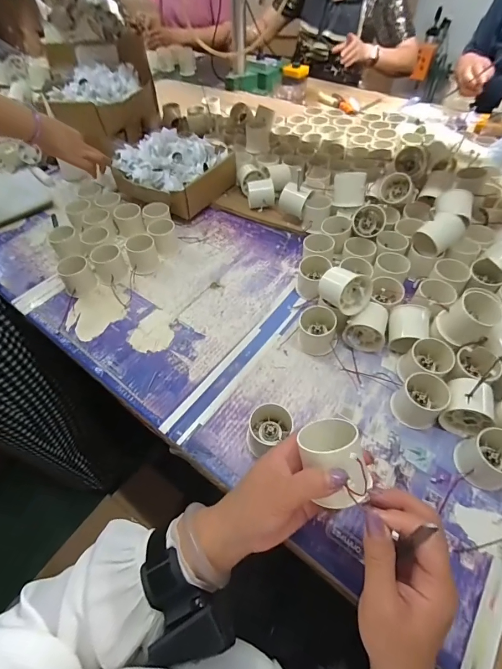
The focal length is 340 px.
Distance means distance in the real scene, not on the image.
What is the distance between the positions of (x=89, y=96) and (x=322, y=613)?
1003 millimetres

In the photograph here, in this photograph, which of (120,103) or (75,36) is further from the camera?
(75,36)

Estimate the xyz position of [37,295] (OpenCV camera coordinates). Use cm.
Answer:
(-37.9, -6.9, 59.3)

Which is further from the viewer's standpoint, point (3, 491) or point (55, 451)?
point (3, 491)

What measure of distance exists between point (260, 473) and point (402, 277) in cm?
39.7

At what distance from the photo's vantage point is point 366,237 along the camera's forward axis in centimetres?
57.5

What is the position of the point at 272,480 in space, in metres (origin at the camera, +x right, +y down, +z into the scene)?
(0.017, 0.120, 0.278)

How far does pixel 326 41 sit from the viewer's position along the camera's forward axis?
1284 mm

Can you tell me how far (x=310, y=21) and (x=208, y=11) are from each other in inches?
21.79

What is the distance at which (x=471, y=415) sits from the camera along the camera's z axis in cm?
40.2

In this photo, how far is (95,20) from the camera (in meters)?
0.837

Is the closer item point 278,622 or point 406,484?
point 278,622

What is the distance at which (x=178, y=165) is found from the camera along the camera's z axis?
2.211ft

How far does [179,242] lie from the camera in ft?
2.181

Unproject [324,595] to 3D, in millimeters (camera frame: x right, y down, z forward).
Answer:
(75, 267, 347)

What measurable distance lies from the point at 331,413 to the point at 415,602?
0.754 ft

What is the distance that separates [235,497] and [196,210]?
1.903ft

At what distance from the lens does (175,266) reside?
0.631 metres

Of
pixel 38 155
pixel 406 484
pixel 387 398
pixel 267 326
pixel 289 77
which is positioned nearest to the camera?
pixel 406 484

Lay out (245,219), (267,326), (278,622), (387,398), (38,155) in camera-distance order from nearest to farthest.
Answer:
(278,622)
(387,398)
(267,326)
(245,219)
(38,155)

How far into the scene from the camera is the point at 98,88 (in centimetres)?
75.8

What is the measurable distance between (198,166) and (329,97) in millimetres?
694

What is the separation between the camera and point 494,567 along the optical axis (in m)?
0.343
